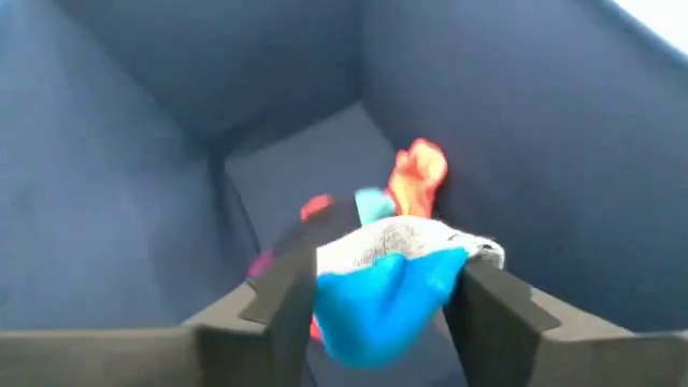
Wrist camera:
The blue sock @ (x=377, y=296) sits 2.3 centimetres from the gripper's fingertips.
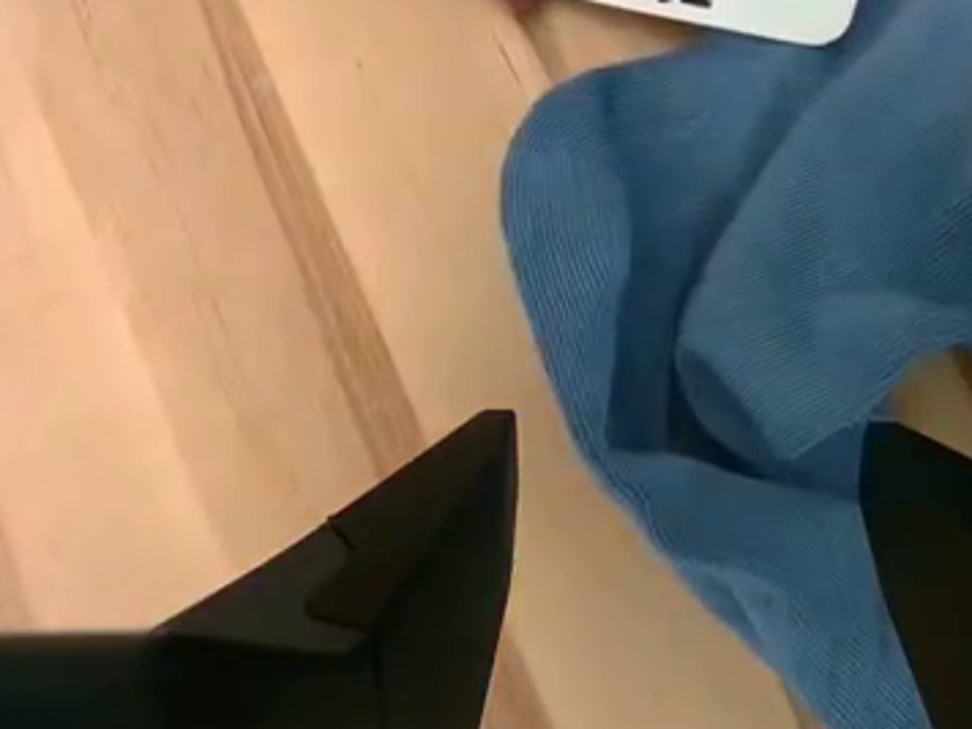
The grey-blue sock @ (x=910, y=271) sits 4.1 centimetres from the gripper's fingertips.
